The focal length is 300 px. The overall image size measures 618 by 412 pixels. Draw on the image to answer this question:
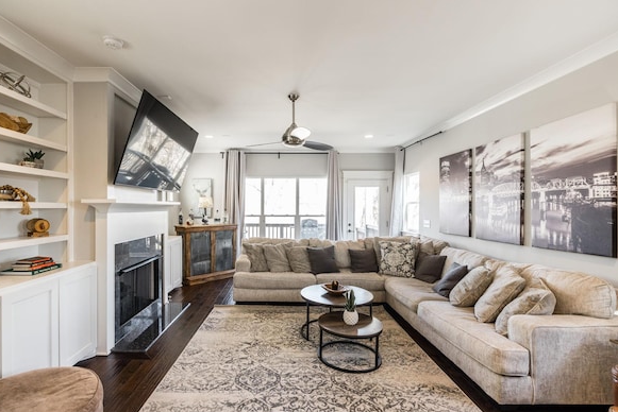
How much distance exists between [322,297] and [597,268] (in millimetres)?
2344

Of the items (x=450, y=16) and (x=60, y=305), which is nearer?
(x=450, y=16)

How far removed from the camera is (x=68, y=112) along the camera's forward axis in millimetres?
2830

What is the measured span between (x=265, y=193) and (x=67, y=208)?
13.1ft

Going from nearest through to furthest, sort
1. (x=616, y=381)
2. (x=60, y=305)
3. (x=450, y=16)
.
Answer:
(x=616, y=381) < (x=450, y=16) < (x=60, y=305)

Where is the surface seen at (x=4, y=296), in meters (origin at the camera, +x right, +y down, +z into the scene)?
(-1.96, 0.59, 1.95)

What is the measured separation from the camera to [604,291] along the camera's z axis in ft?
7.06

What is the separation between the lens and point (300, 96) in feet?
11.5

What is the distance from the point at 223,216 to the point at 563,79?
5.57m

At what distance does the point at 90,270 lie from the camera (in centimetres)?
277

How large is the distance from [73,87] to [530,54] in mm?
4070

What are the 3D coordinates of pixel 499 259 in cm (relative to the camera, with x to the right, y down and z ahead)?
(219, 62, 347)

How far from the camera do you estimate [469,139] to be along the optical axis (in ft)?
13.3

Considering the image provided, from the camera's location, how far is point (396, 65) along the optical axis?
275cm

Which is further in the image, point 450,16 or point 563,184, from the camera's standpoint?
point 563,184

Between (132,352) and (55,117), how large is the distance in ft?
7.52

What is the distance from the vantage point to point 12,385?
162cm

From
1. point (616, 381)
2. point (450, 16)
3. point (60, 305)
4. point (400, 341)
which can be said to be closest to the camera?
point (616, 381)

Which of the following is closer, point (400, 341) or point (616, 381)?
point (616, 381)

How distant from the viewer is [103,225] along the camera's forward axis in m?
2.86

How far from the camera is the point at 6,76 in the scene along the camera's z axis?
7.87 ft

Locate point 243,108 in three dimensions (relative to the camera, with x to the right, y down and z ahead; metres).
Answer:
(-0.86, -1.27, 3.97)

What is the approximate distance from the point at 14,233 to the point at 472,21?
3918mm
